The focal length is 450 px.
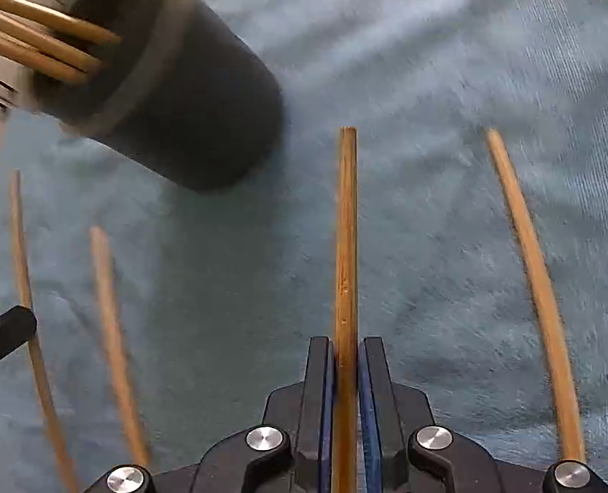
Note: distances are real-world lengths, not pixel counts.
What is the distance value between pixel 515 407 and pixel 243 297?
0.120 m

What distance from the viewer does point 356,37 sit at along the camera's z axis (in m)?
0.204

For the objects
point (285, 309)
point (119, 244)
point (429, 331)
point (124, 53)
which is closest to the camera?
point (124, 53)

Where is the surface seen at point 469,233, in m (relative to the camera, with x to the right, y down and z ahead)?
(0.059, -0.005, 0.154)

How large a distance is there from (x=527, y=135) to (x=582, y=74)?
38 millimetres

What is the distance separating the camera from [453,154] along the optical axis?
0.538 ft

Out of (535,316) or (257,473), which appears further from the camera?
(535,316)

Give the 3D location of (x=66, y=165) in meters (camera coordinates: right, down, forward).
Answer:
(-0.185, -0.061, 0.310)

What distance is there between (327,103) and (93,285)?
0.567ft

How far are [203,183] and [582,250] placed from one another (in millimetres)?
166

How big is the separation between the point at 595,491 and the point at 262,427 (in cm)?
6.6

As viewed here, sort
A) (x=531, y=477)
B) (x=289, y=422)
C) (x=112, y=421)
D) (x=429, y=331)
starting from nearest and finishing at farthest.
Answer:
(x=531, y=477) < (x=289, y=422) < (x=429, y=331) < (x=112, y=421)

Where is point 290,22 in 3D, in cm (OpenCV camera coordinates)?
(-0.9, -12.6, 23.0)

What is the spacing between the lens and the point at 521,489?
2.66 inches

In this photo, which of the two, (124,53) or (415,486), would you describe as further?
(124,53)

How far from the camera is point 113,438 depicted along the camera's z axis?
0.212 metres

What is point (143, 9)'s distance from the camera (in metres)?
0.127

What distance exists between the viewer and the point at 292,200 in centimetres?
19.6

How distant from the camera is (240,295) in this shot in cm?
19.5

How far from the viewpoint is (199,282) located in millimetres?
209

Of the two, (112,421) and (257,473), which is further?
(112,421)

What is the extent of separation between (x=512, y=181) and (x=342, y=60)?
10.5 cm

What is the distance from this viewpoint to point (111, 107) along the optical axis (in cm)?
14.5
